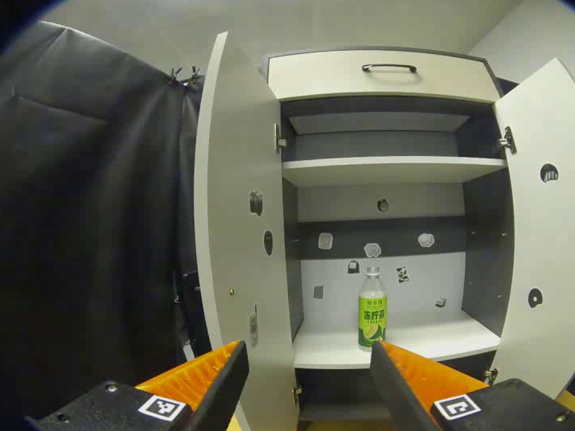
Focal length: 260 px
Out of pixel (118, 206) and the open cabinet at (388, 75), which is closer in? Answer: open cabinet at (388, 75)
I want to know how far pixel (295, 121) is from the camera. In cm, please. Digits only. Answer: 59.1
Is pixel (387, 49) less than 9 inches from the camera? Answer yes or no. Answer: No.
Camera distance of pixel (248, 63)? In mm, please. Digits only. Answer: 297
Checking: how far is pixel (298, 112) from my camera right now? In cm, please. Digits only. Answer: 53.6
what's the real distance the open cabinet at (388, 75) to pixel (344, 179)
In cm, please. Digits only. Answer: 29.7
